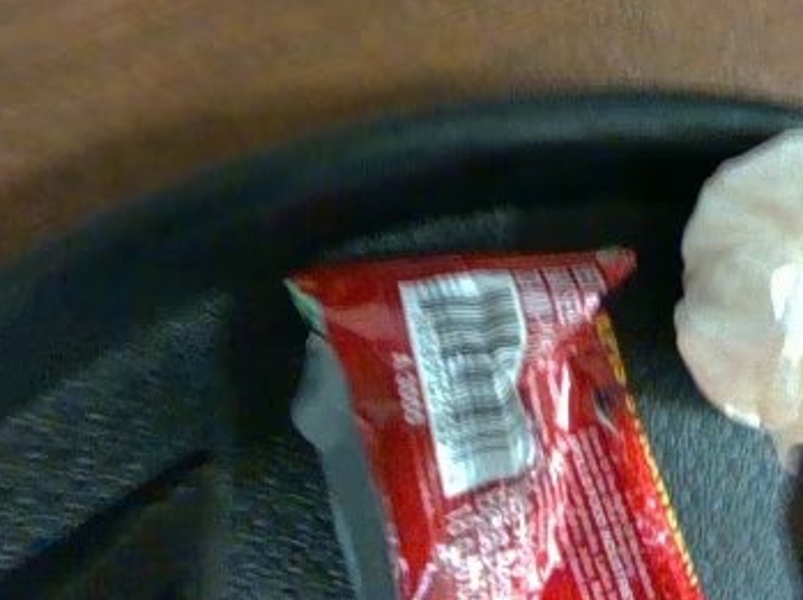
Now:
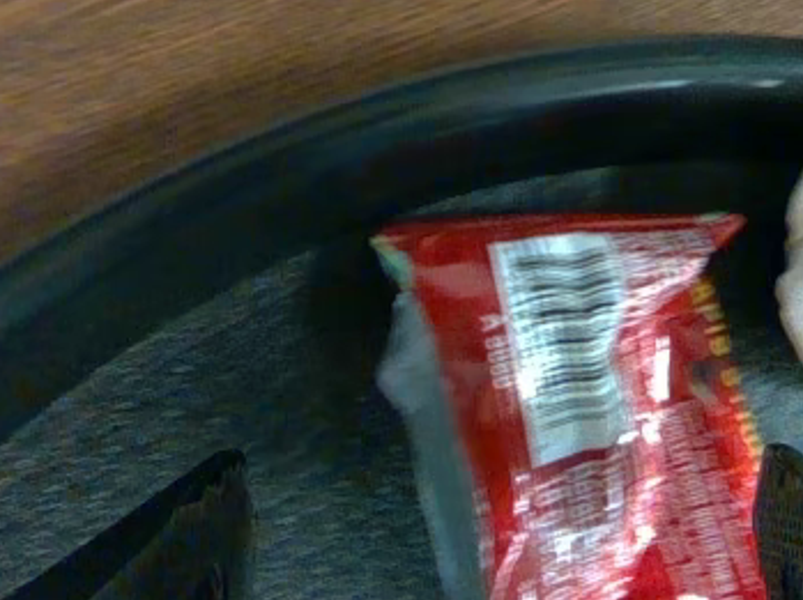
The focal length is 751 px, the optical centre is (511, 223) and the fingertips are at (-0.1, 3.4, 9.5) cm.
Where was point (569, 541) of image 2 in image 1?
[480, 567]
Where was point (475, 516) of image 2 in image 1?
[389, 547]
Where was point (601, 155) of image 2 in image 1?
[504, 196]
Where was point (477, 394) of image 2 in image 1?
[388, 430]
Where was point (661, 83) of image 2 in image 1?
[555, 132]
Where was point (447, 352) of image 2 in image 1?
[359, 392]
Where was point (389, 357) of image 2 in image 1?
[303, 398]
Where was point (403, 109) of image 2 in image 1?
[313, 160]
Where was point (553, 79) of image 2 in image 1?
[456, 129]
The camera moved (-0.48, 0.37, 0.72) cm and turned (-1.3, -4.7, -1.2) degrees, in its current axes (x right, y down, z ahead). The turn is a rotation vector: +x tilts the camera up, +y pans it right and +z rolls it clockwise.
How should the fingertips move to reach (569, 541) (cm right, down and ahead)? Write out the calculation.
In image 1: (480, 567)
Lens distortion: small
Corrected for the turn = (480, 567) rotated by (1.3, 4.7, 1.2) degrees = (535, 546)
Disparity in x = 535 − 569 = -34 px
Pixels from centre = 535 − 511 = 24 px
Depth = (focal length × move right − pixels from centre × move ahead) ÷ disparity = (751 × (-0.48) − 24 × 0.72) ÷ (-34) = (-360.48 − 17.28) ÷ (-34) = -377.76 ÷ (-34) = 11.1 cm
Right of the camera = (x − centre x) × depth ÷ focal length = (569 − 511) × 11.1 ÷ 751 = 0.9 cm
Down from the camera = (y − centre y) × depth ÷ focal length = (541 − 223) × 11.1 ÷ 751 = 4.7 cm
From the fingertips = (right, down, depth) − fingertips = (0.9, 4.7, 11.1) − (-0.1, 3.4, 9.5) = (1.0, 1.3, 1.6) cm
If I closed now, would that point be between the fingertips? no
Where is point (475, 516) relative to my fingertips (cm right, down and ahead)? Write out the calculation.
In image 1: (389, 547)
Lens distortion: small
Corrected for the turn = (389, 547) rotated by (1.3, 4.7, 1.2) degrees = (446, 522)
Disparity in x = 446 − 475 = -29 px
Pixels from centre = 446 − 511 = -65 px
Depth = (focal length × move right − pixels from centre × move ahead) ÷ disparity = (751 × (-0.48) − (-65) × 0.72) ÷ (-29) = (-360.48 − (-46.8)) ÷ (-29) = -313.68 ÷ (-29) = 10.8 cm
Right of the camera = (x − centre x) × depth ÷ focal length = (475 − 511) × 10.8 ÷ 751 = -0.5 cm
Down from the camera = (y − centre y) × depth ÷ focal length = (516 − 223) × 10.8 ÷ 751 = 4.2 cm
From the fingertips = (right, down, depth) − fingertips = (-0.5, 4.2, 10.8) − (-0.1, 3.4, 9.5) = (-0.4, 0.8, 1.3) cm
If I closed now, would that point be between the fingertips? maybe
